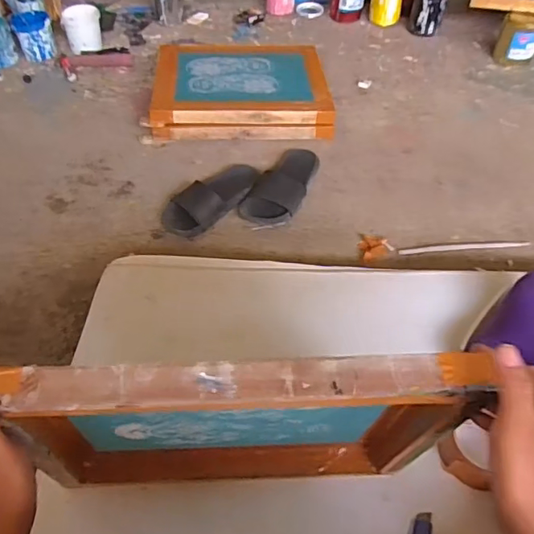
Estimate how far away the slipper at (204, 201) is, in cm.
119.1
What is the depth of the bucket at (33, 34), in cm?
153.9
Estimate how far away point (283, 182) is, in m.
1.16
